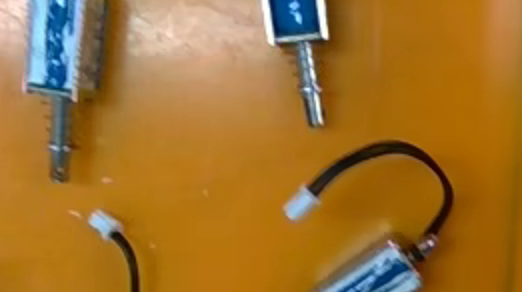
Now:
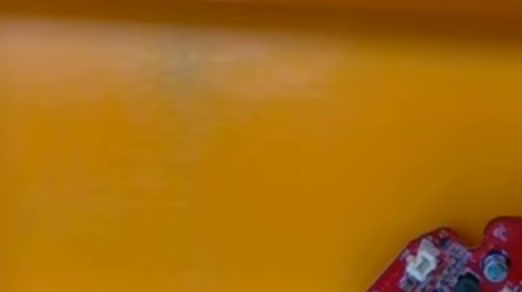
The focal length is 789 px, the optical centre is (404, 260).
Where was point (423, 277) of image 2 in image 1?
out of view
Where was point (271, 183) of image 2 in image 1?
out of view
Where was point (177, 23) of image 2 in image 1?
out of view
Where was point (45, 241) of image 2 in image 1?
out of view
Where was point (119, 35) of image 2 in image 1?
out of view
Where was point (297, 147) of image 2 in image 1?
out of view
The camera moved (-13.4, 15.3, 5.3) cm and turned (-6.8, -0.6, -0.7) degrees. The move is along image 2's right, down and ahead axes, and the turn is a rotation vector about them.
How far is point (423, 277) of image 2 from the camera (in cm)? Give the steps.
Match in image 1: out of view, so can't triangulate
Depth by eye ≈ 21.7 cm
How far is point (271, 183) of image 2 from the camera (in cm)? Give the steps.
Match in image 1: out of view, so can't triangulate
Depth by eye ≈ 22.2 cm
